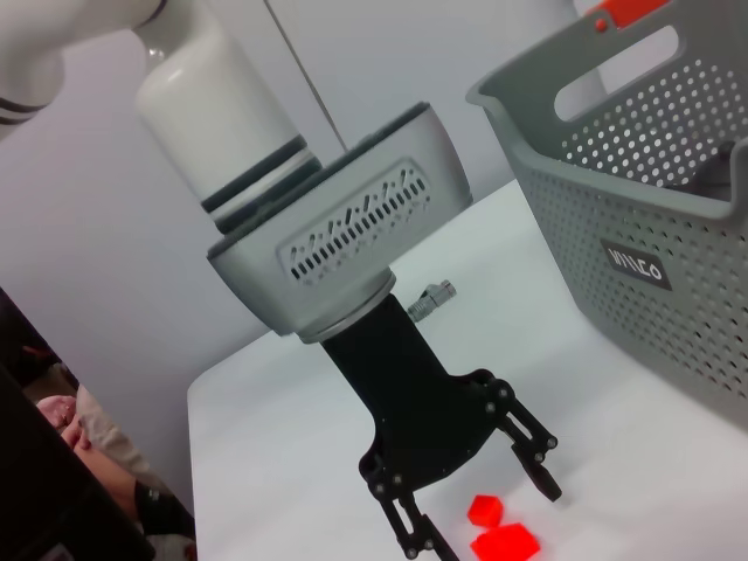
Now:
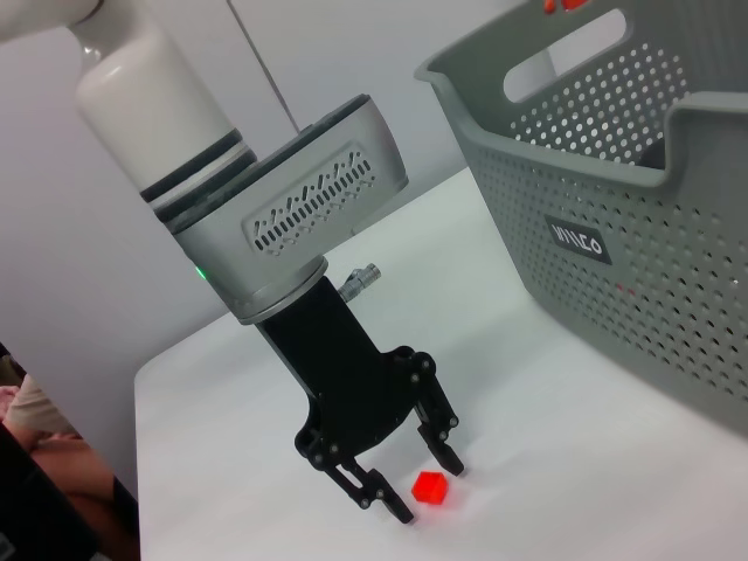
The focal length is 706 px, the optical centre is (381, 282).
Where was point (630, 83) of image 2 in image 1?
[683, 99]
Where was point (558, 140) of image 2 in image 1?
[610, 158]
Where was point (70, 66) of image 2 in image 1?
[127, 90]
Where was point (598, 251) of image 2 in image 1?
[658, 277]
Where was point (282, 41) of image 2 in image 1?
[330, 61]
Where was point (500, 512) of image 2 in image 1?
[559, 538]
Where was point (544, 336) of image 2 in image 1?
[598, 356]
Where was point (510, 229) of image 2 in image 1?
[563, 250]
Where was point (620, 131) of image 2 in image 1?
[673, 147]
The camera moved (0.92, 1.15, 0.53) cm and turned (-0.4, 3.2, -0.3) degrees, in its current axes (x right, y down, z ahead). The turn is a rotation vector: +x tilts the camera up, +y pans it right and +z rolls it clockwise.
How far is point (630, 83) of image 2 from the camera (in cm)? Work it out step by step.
In image 1: (683, 99)
Lens distortion: small
With the camera's turn undone = (683, 99) rotated by (0.4, -3.2, 0.3) degrees = (639, 99)
Parallax in y = 99 − 83 = 16 px
Pixels from centre = 99 − 282 = -183 px
Depth = (focal length × move down − pixels from centre × move ahead) / parallax = (706 × 1.15 − (-183) × 0.53) / 16 = (811.9 − (-96.99)) / 16 = 908.89 / 16 = 56.8 cm
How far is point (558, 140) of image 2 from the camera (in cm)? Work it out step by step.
In image 1: (610, 158)
Lens distortion: small
With the camera's turn undone = (610, 158) rotated by (0.4, -3.2, 0.3) degrees = (568, 156)
Parallax in y = 156 − 140 = 16 px
Pixels from centre = 156 − 282 = -126 px
Depth = (focal length × move down − pixels from centre × move ahead) / parallax = (706 × 1.15 − (-126) × 0.53) / 16 = (811.9 − (-66.78)) / 16 = 878.68 / 16 = 54.9 cm
